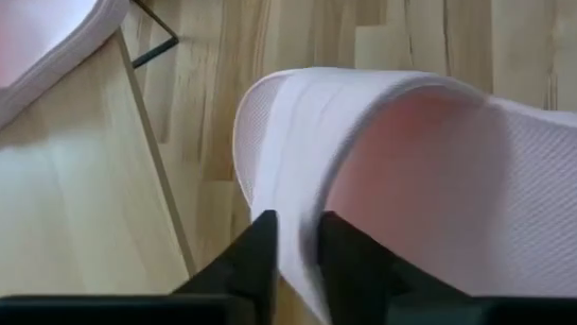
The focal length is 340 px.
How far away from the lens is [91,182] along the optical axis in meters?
0.273

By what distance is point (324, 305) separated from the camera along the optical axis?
0.097 meters

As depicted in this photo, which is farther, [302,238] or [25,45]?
[25,45]

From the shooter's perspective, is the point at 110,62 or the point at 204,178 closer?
the point at 110,62

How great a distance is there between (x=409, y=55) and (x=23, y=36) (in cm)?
36.1

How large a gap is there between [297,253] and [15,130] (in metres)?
0.325

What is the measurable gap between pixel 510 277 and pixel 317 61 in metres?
0.306

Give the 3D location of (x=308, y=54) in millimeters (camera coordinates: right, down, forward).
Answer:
(22, -124, 399)

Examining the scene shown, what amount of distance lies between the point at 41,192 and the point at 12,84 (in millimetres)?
92

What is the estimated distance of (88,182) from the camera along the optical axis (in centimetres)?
27.3

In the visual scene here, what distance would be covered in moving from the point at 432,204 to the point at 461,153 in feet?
0.082

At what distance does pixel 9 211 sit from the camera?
0.288 meters

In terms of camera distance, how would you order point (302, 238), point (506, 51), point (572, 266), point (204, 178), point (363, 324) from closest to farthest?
point (363, 324)
point (302, 238)
point (572, 266)
point (506, 51)
point (204, 178)

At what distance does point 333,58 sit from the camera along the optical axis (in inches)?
15.37

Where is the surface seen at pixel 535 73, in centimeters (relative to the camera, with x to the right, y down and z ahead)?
(23.6, -8.5, 34.0)

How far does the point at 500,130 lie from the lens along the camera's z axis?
14.0cm

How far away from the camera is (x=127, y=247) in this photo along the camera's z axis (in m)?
0.257

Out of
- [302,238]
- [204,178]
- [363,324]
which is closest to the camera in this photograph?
[363,324]

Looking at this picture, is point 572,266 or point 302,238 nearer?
point 302,238

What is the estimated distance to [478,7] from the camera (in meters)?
0.361

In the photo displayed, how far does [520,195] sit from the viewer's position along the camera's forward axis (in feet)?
0.456

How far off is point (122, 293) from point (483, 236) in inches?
9.58

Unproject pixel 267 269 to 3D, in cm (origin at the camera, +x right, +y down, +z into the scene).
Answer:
(-0.4, 2.2, 7.2)
